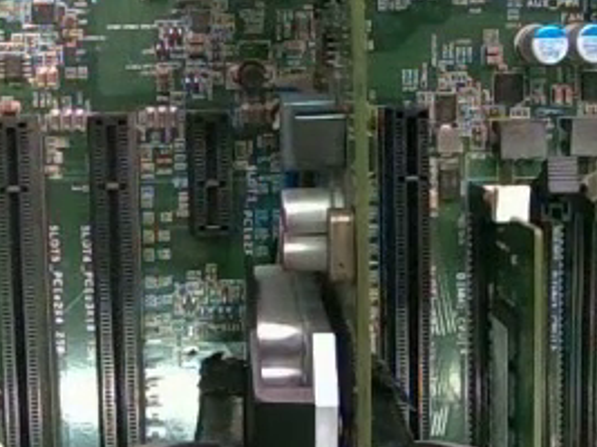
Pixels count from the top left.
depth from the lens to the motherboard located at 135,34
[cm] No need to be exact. 18 centimetres.
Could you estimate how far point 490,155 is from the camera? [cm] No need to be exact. 19 centimetres.
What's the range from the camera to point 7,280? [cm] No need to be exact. 19 centimetres.
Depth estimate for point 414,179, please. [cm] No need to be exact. 19 centimetres.
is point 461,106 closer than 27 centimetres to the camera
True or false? True.
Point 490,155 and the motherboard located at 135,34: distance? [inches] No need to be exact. 3 inches.
